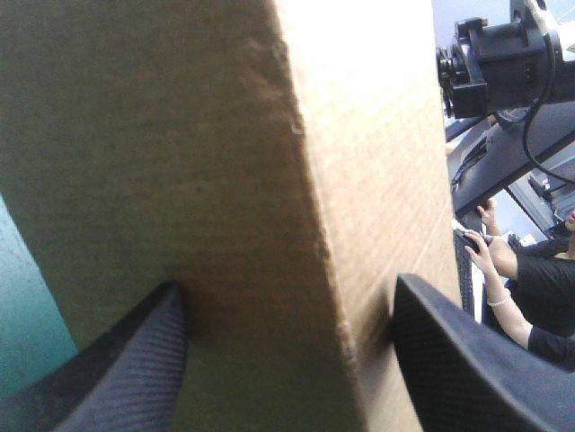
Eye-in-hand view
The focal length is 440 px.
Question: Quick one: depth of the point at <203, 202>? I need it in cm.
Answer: Around 10.2 cm.

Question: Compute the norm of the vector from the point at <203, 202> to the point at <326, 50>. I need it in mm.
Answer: Around 44 mm.

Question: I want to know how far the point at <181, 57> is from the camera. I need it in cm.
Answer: Around 9.1 cm.

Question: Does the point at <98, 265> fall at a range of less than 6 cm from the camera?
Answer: No.

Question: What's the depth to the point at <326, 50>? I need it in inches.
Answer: Around 3.8 in.

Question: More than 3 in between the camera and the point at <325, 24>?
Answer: Yes.

